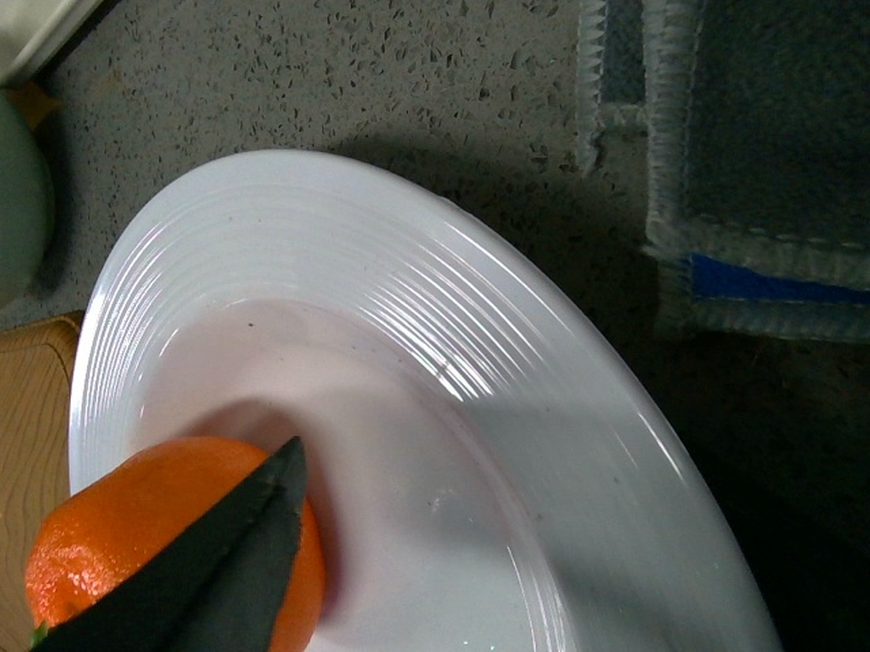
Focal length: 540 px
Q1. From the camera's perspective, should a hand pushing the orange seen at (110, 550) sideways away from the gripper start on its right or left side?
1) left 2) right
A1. 2

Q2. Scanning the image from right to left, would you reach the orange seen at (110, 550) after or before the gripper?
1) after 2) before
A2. 1

